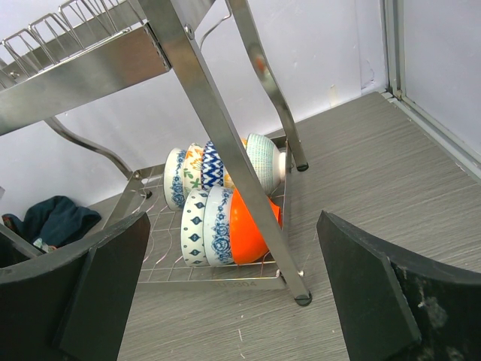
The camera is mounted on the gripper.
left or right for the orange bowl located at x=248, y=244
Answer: right
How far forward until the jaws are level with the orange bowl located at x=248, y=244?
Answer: 0.096m
